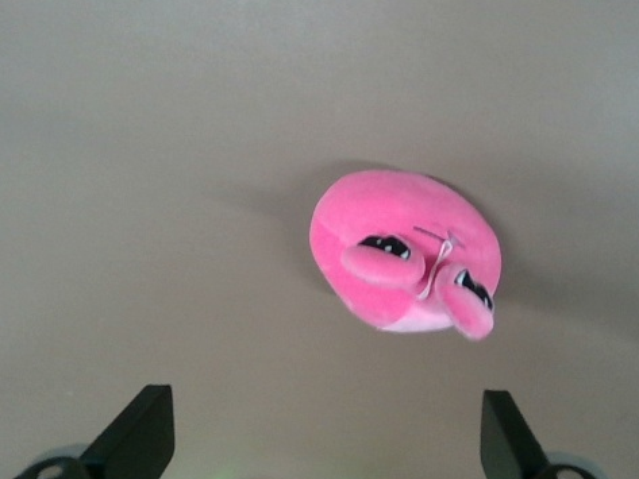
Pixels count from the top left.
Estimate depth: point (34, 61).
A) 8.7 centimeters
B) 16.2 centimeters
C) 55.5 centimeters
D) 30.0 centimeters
C)
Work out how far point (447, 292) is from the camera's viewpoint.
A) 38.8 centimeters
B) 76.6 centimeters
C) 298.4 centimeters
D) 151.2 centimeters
A)
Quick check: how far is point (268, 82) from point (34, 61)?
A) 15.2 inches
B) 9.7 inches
B)
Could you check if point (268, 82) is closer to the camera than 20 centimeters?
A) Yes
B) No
B)
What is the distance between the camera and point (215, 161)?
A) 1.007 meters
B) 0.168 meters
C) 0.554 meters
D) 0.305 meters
C)
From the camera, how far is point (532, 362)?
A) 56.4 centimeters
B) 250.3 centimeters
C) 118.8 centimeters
A)
